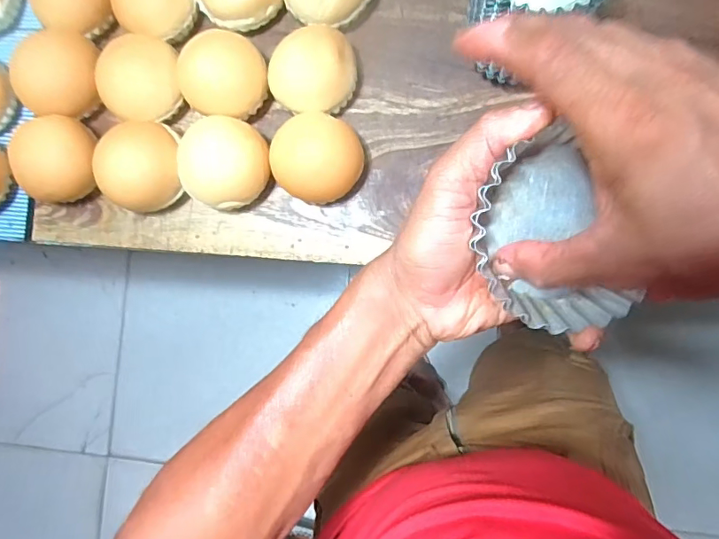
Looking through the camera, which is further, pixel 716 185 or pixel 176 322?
pixel 176 322

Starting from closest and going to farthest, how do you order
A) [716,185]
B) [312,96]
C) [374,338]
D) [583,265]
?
[716,185] → [583,265] → [374,338] → [312,96]

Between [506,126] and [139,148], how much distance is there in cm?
40.5

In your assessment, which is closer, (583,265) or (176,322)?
(583,265)

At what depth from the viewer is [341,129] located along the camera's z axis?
0.499 metres

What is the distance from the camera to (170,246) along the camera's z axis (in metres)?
0.557

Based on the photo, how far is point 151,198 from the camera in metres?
0.518

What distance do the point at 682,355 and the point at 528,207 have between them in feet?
3.570

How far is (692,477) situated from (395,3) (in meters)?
1.214

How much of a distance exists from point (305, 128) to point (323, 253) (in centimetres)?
13.0

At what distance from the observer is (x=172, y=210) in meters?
0.558

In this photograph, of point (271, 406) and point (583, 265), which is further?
point (271, 406)

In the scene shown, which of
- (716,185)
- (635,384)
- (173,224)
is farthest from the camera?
(635,384)

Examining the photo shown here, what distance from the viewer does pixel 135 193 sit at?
510 mm

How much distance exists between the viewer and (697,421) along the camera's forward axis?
1126 millimetres

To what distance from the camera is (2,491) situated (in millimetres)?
1398

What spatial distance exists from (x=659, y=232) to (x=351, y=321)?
149mm

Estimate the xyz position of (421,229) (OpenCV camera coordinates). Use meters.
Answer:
(0.030, -0.019, 0.240)

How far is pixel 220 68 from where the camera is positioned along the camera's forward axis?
51.1 cm

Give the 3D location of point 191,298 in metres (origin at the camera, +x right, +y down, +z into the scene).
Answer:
(-0.430, 0.074, 1.272)

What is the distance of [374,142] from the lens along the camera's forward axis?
535 mm

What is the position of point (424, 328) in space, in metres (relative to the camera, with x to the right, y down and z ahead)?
(0.035, 0.032, 0.270)
